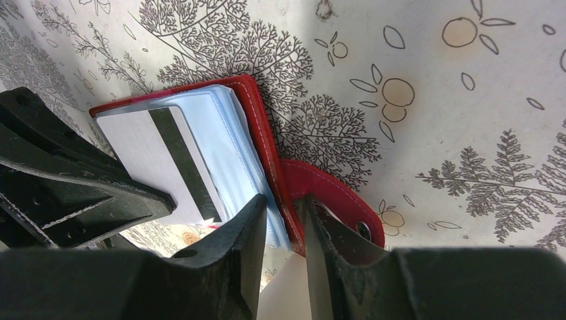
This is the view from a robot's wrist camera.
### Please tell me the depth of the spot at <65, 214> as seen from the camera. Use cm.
The camera is 18 centimetres from the spot at <65, 214>.

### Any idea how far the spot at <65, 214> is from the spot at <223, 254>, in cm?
~17 centimetres

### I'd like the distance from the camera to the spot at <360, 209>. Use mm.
It's 127 millimetres away.

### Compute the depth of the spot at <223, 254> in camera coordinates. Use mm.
I'd estimate 71 millimetres.

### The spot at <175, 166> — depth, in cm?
Depth: 17 centimetres.

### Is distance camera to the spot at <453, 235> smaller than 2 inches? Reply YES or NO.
NO

